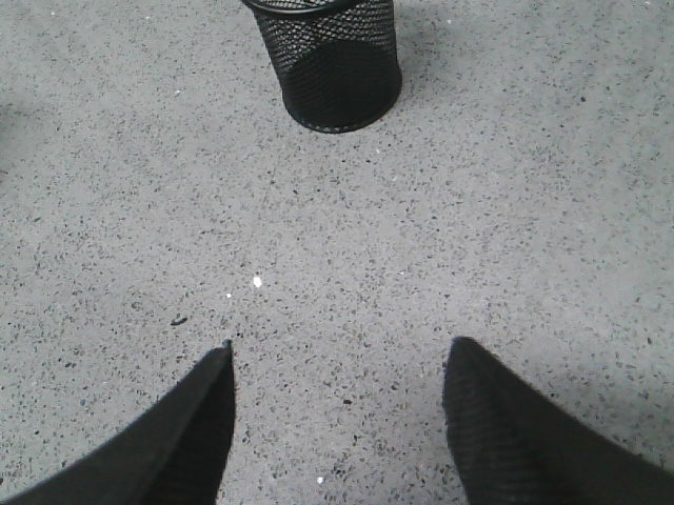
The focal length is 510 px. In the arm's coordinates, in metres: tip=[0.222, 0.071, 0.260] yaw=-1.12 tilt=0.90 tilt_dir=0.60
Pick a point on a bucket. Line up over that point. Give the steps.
Bucket: pixel (332, 64)
Where the gripper would land: (405, 462)
Error right in the picture: about -0.017 m
Error up in the picture: about 0.205 m
Picture right, in the arm's axes = (cos(yaw), sin(yaw)) = (cos(-1.12), sin(-1.12)) = (0.436, -0.900)
Picture up, in the arm's axes = (-sin(yaw), cos(yaw)) = (0.900, 0.436)
Move = error right * picture right + error up * picture up = -0.017 * (0.436, -0.900) + 0.205 * (0.900, 0.436) = (0.177, 0.105) m
New position = tip + move = (0.222, 0.071) + (0.177, 0.105) = (0.399, 0.176) m
Distance to move = sqrt(0.177^2 + 0.105^2) = 0.206 m
Lined up before the move (within 0.02 m)? 0.206 >= 0.02, so no
